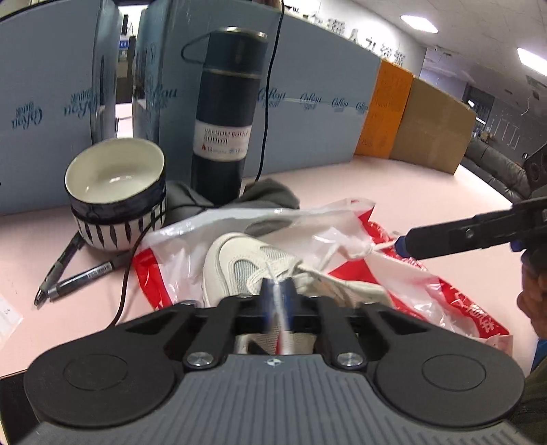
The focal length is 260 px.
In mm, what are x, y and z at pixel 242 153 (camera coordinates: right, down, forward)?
(-37, -82, 293)

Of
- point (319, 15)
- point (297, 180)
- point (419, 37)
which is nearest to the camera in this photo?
point (297, 180)

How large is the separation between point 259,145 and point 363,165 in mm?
340

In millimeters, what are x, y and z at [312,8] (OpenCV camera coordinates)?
(674, -3700, 3218)

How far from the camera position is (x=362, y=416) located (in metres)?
0.039

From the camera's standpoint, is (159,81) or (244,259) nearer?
(244,259)

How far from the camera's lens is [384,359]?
0.056m

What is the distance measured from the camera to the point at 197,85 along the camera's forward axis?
0.900ft

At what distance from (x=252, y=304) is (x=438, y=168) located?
0.995 metres

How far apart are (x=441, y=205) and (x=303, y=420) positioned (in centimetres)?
65.6

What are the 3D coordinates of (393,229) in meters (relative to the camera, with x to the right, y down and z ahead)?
(0.200, 0.011, 0.395)

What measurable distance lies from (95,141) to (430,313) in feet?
1.508

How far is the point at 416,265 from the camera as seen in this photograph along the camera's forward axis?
12.19 inches

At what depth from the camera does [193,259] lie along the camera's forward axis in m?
0.226

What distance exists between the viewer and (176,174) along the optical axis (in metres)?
0.326

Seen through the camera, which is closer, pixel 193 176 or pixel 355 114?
pixel 193 176

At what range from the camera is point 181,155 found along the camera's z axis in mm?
318

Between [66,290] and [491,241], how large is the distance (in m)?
0.385

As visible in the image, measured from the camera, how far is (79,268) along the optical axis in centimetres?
20.7

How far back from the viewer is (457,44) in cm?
337.6

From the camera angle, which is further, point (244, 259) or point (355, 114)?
point (355, 114)

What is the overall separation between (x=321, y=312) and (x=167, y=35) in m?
0.310

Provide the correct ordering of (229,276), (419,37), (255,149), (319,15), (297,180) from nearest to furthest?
(229,276) < (255,149) < (297,180) < (319,15) < (419,37)
